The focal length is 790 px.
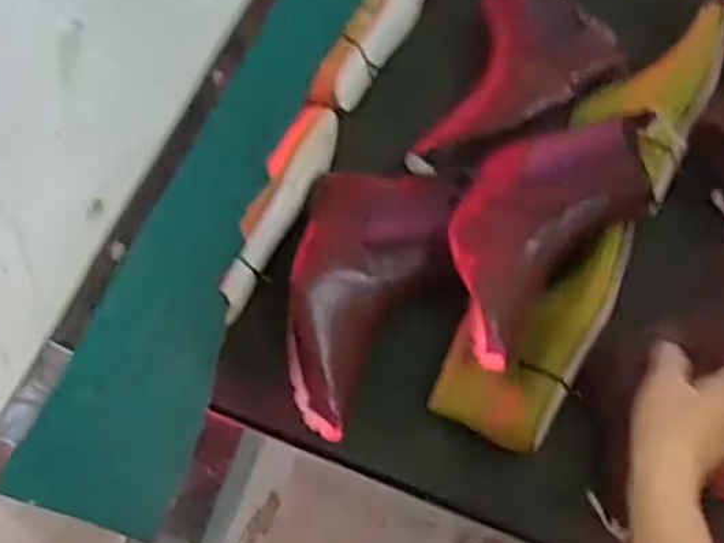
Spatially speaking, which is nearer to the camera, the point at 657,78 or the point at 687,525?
the point at 687,525

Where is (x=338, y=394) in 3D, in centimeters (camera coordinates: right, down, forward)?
(-2.2, 11.3, 71.1)

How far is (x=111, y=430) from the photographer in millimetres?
495

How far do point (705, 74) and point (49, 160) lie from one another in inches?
24.62

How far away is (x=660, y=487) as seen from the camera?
453 millimetres

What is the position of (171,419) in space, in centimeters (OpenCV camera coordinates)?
(-13.5, 10.6, 55.3)

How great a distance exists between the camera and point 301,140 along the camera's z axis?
2.432 feet

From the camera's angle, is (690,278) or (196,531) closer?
(196,531)

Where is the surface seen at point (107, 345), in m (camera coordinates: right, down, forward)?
(-0.154, 0.045, 0.473)

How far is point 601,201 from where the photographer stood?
0.687 metres

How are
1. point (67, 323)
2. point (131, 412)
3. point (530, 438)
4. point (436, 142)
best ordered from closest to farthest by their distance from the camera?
1. point (67, 323)
2. point (131, 412)
3. point (530, 438)
4. point (436, 142)

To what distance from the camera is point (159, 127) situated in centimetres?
45.0

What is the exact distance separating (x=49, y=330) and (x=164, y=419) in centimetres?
15.1

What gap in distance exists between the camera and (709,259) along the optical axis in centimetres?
80.8

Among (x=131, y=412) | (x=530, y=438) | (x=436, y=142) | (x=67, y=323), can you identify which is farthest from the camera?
(x=436, y=142)

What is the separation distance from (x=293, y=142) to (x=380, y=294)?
0.159 metres

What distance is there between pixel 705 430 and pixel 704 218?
1.323ft

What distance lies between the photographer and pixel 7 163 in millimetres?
345

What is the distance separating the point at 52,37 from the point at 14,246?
0.094 metres

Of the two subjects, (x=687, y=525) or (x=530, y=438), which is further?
(x=530, y=438)

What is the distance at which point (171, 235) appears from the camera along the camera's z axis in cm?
50.3

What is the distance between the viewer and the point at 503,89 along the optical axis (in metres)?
0.786

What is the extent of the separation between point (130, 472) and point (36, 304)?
0.173 m
